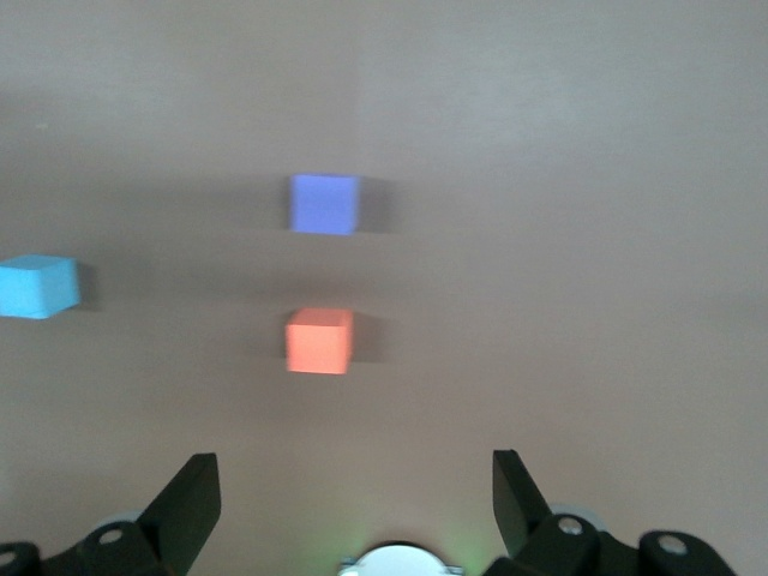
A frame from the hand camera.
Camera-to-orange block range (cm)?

53.3

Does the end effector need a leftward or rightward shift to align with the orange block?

left

